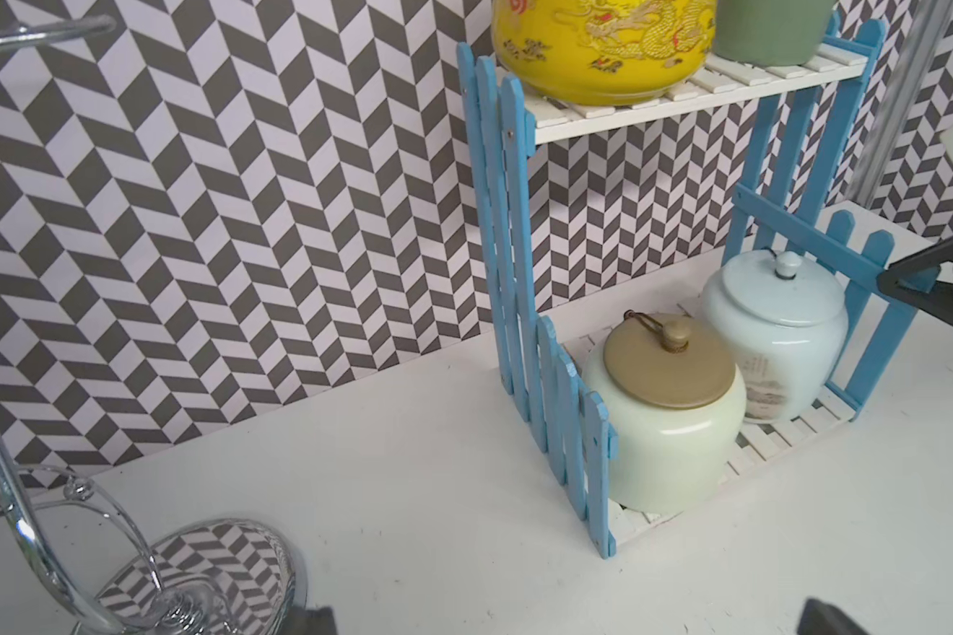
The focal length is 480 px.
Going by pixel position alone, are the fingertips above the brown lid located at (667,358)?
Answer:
No
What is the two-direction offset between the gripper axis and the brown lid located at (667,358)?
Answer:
Right 9.3 cm / down 8.4 cm
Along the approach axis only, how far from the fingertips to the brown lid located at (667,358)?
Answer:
25.6 cm
